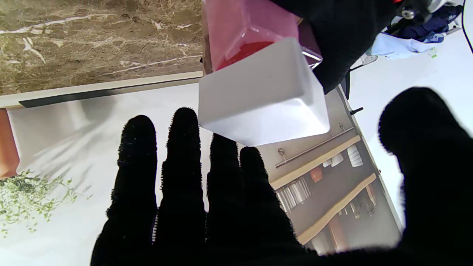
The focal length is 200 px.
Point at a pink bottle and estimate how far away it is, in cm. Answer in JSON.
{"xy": [250, 23], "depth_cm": 10.2}
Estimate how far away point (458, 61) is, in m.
1.584
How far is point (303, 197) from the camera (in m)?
0.746
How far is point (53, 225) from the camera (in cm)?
44.9
